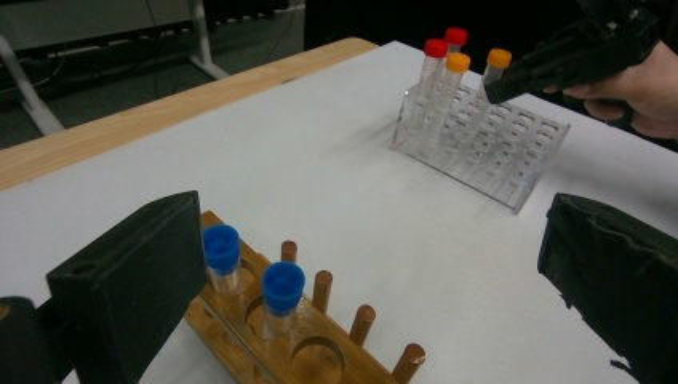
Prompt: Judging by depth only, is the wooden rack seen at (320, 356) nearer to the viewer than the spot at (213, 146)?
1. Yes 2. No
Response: 1.

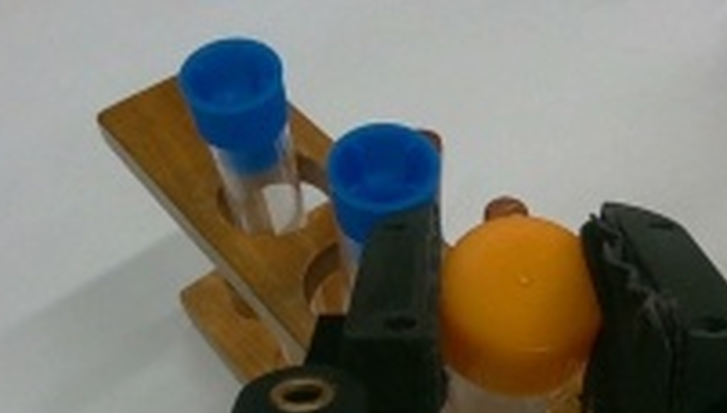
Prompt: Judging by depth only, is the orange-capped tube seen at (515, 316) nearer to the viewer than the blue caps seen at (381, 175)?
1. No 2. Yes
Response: 2.

